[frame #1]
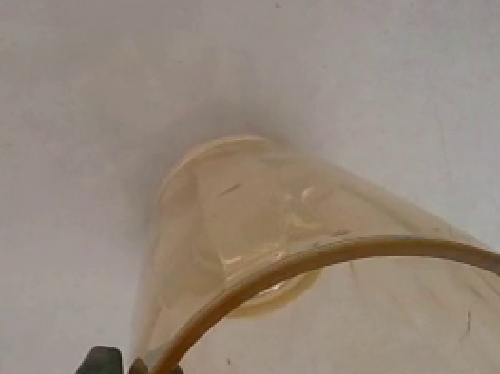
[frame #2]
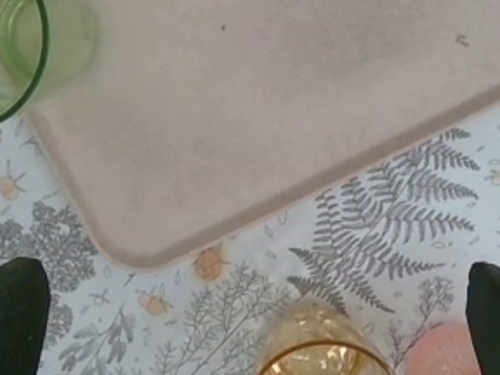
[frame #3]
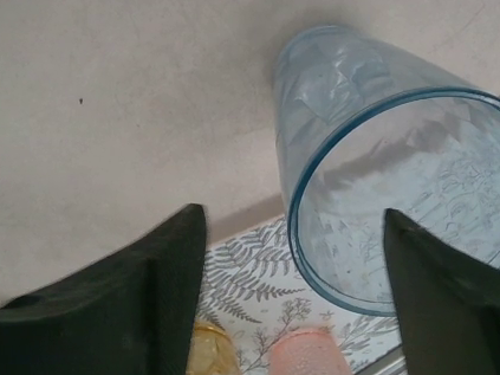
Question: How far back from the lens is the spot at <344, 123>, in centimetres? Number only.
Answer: 12.3

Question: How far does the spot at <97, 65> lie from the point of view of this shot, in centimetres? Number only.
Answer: 24.6

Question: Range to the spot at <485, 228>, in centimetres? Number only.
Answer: 15.7

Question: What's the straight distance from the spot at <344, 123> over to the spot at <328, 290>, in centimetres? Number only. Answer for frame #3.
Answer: 6.1

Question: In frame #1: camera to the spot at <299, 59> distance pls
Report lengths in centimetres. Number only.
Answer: 24.8

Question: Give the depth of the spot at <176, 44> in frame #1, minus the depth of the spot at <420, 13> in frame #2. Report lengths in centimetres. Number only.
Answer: -16.2

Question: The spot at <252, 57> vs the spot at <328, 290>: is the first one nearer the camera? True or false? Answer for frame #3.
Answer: false

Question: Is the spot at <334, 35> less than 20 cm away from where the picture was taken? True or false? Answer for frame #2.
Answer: false

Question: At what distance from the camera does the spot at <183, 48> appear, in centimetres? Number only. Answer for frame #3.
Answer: 24.4

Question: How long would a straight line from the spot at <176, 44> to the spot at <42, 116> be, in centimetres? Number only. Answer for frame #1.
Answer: 4.8

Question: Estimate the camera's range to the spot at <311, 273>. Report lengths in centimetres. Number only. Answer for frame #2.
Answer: 43.0

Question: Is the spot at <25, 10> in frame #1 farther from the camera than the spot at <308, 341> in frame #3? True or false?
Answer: false

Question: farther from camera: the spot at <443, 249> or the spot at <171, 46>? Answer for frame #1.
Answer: spot at <171, 46>

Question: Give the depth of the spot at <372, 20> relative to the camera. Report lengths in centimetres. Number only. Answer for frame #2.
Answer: 40.2

